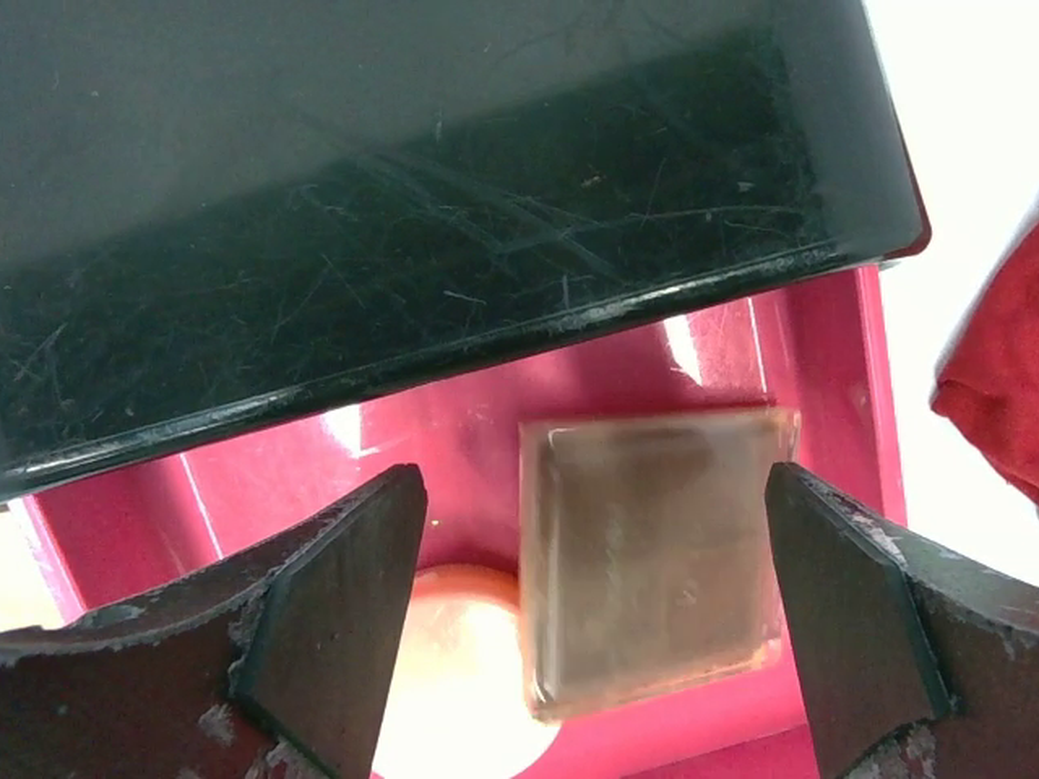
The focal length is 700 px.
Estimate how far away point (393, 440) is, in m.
0.165
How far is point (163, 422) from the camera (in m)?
0.110
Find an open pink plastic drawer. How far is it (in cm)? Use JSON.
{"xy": [838, 375], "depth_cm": 15.7}
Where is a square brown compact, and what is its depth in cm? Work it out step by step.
Position in the image: (651, 562)
Opposite edges: (657, 416), (657, 695)
Span in pixels = 695 - 416 = 279 px
Real span ≈ 6.6 cm
Distance from the camera = focal length · real span / span in pixels = 700 · 6.6 / 279 = 16.6 cm
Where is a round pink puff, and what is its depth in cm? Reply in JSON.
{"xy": [448, 658], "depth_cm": 16.4}
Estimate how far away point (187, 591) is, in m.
0.081
